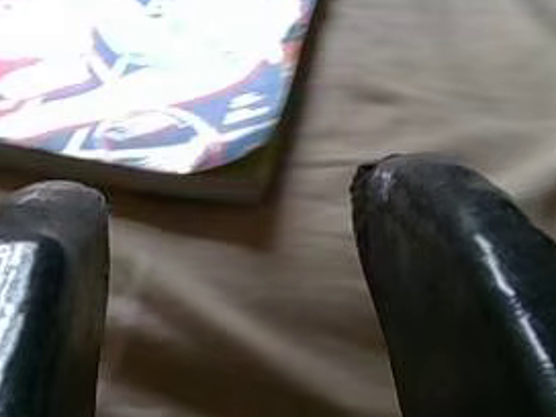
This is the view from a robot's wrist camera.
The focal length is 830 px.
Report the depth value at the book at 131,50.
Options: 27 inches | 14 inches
14 inches

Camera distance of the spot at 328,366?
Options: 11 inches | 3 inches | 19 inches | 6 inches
11 inches

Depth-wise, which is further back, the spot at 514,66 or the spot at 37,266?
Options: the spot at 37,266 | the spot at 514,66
the spot at 514,66

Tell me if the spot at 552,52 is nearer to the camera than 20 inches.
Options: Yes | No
Yes

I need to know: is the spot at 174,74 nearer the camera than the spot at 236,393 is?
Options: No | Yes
No

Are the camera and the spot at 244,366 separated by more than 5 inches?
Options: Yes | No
Yes

